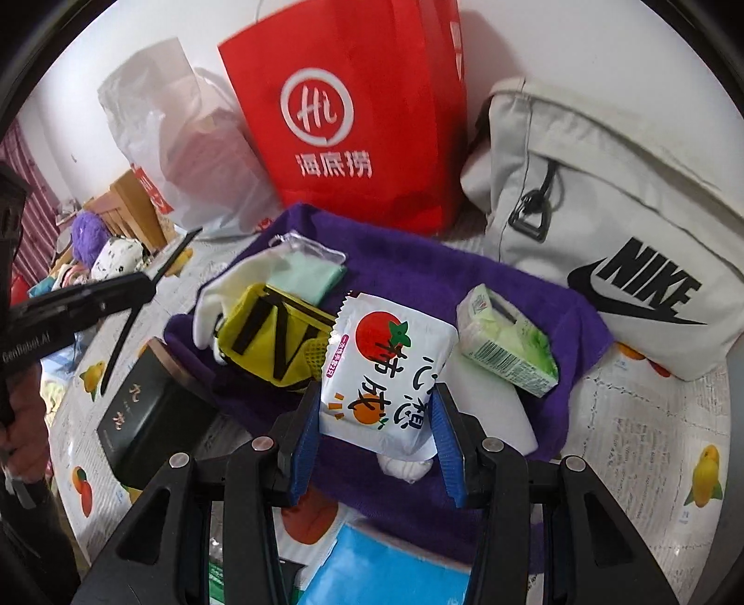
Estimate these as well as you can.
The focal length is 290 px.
Horizontally in the photo, is the path from the yellow pouch at column 274, row 335 to the grey Nike bag at column 604, row 210 to the right or to the left?
1. right
2. left
Answer: 1. right
If the robot picked up the white tissue pack at column 386, row 373, would it need to carry it left or right to reach the grey Nike bag at column 604, row 210?
1. left
2. right
Answer: 2. right
To get the dark green box at column 139, row 410 over to the green tissue pack at column 502, row 335, would it have to go right or left in the image?
1. right
2. left
Answer: 1. right
Is the white tissue pack at column 386, row 373 thinner than 56 mm across?
1. Yes
2. No
Answer: 1. Yes
